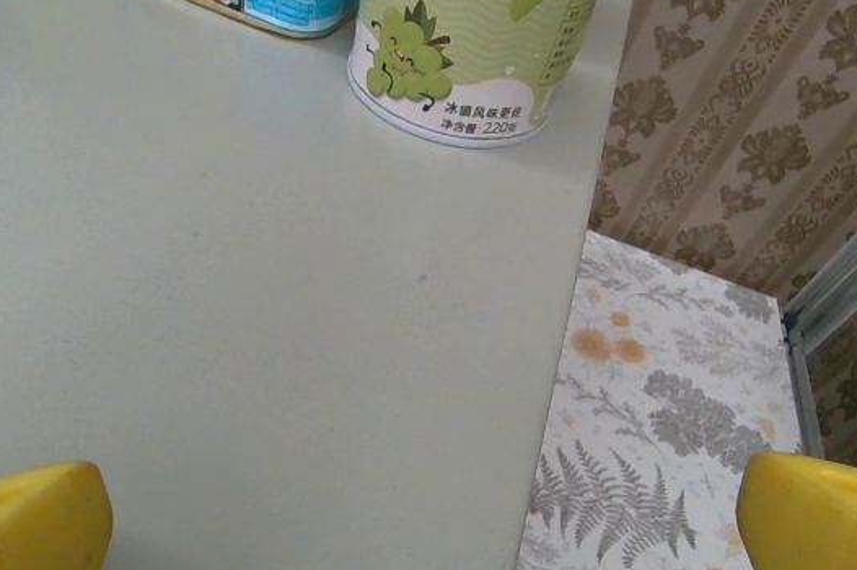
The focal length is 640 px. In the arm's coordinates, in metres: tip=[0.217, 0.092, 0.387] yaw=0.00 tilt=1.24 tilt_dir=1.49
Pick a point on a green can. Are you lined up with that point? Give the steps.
Green can: pixel (478, 4)
Going straight down, the gripper lands at: (394, 555)
Offset right in the image ~ 0.014 m
Offset up in the image ~ 0.127 m
Image right, in the arm's axes = (cos(yaw), sin(yaw)) = (cos(0.00), sin(0.00)) = (1.000, 0.000)
Image up, in the arm's axes = (-sin(yaw), cos(yaw)) = (0.000, 1.000)
Move = offset right * image right + offset up * image up = 0.014 * (1.000, 0.000) + 0.127 * (0.000, 1.000) = (0.014, 0.127) m
New position = tip + move = (0.217, 0.092) + (0.014, 0.127) = (0.231, 0.219) m
Length of the move = sqrt(0.014**2 + 0.127**2) = 0.128 m
Lined up (within 0.02 m)? 0.128 >= 0.02, so no
